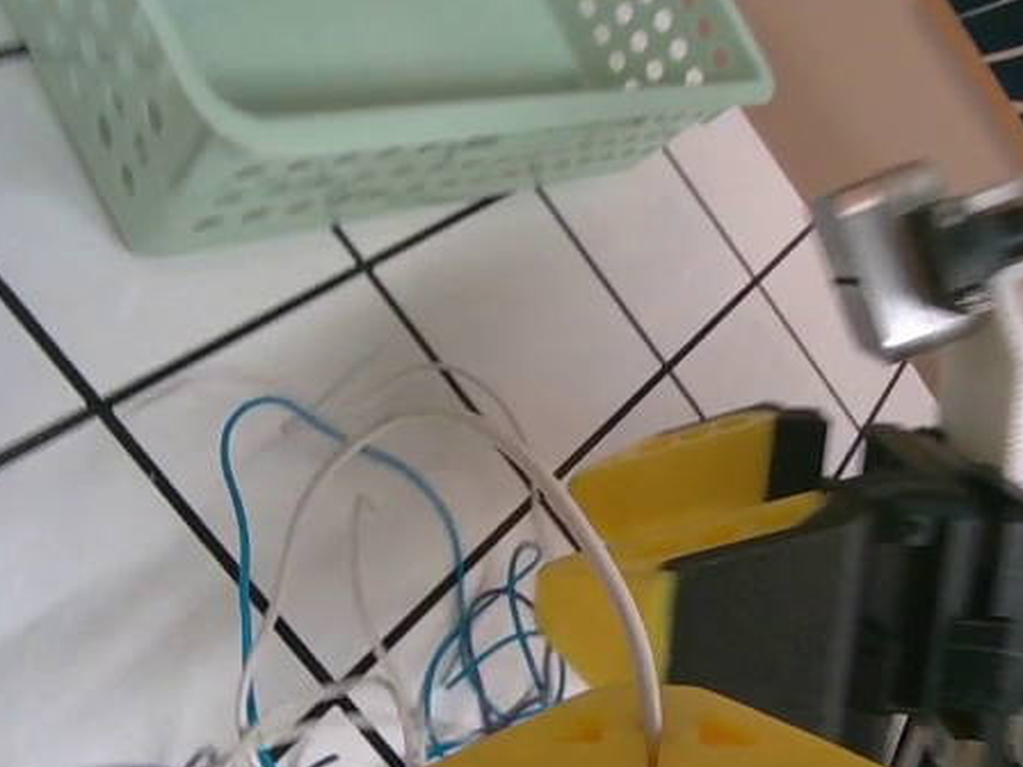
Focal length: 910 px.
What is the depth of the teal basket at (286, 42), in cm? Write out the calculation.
Actual size ≈ 26.0 cm
Opposite edges: (30, 51), (759, 51)
Size in the image = 759 − 30 = 729 px
Depth = focal length × actual size / size in the image = 910 × 26.0 / 729 = 32.5 cm
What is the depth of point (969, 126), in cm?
52.5
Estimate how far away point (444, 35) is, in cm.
37.5
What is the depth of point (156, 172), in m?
0.23
